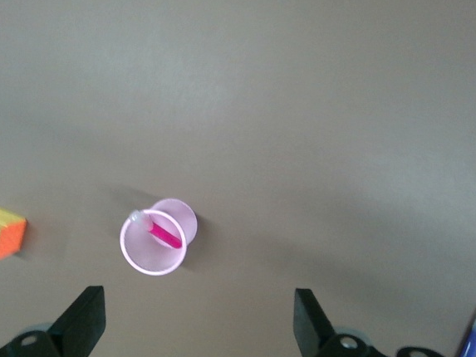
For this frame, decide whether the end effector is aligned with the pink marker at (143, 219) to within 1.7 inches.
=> Nope
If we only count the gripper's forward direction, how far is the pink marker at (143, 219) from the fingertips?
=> The pink marker at (143, 219) is 0.252 meters ahead.
